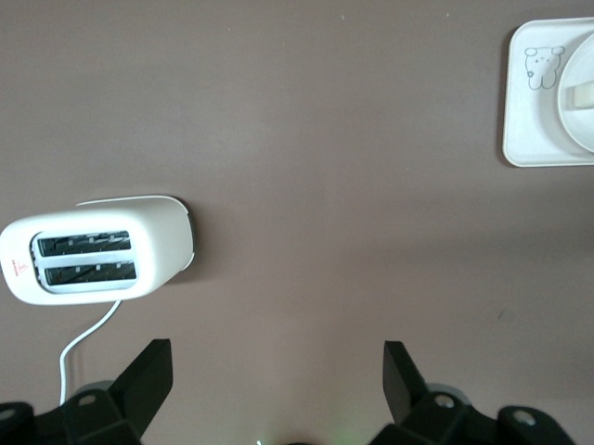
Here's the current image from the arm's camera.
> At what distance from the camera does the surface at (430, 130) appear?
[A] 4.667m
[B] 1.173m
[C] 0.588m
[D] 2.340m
C
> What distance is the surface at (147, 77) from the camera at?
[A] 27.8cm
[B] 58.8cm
B
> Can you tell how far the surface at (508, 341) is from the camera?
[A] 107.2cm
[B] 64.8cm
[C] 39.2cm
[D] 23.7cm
B
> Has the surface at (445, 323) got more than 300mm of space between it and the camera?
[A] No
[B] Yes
B
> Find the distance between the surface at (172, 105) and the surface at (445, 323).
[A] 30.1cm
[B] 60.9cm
B
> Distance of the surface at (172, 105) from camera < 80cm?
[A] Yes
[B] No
A
